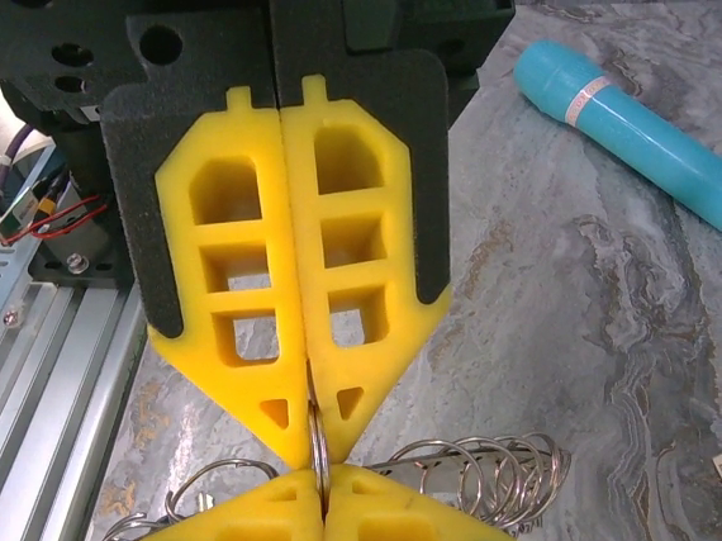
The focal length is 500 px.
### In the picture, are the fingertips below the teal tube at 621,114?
Yep.

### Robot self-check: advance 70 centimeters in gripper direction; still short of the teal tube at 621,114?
nope

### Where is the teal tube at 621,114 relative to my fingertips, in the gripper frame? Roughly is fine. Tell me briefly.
You'd move 21 centimeters right, 5 centimeters up and 29 centimeters forward.

